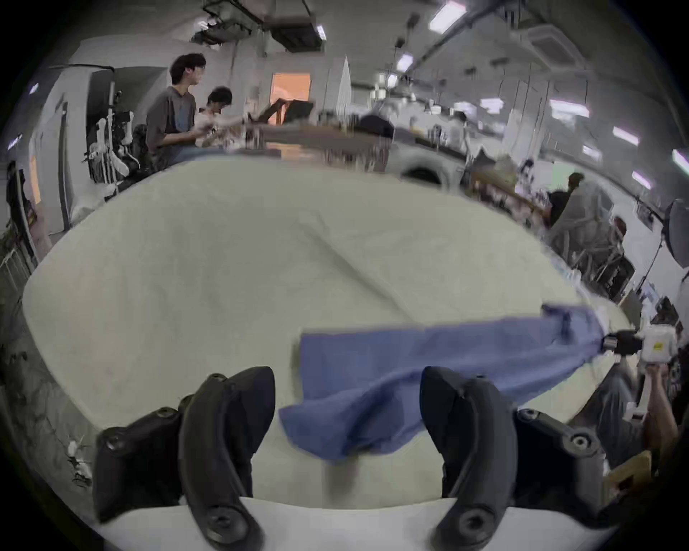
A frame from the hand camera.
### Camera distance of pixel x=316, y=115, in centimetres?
Looks like 117.2 cm.

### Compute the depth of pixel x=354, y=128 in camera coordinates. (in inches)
I'd estimate 44.6 in.

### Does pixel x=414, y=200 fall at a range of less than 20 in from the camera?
no

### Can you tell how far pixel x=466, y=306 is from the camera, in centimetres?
It's 27.5 cm away.

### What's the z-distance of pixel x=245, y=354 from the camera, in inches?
Looks like 6.5 in.

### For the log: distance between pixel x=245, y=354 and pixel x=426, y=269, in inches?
11.5 in

